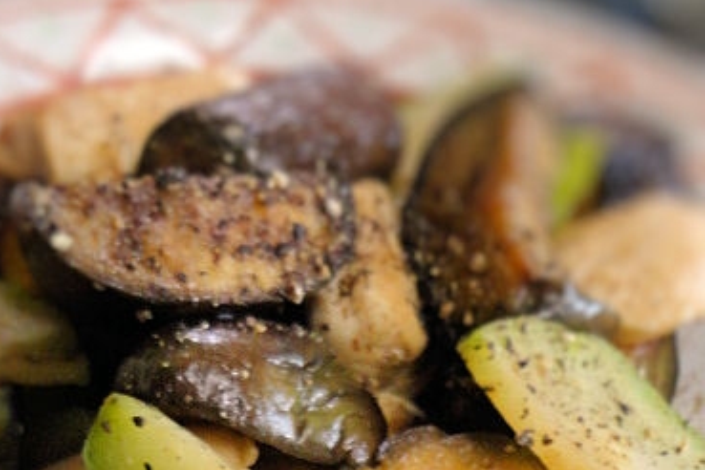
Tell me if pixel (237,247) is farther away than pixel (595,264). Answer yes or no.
No.

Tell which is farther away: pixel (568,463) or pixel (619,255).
Pixel (619,255).

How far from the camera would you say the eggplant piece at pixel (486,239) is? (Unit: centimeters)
Around 24cm.

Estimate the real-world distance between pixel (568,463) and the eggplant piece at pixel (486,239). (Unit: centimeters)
Around 4cm.

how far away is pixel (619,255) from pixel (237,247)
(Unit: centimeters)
Around 7cm.

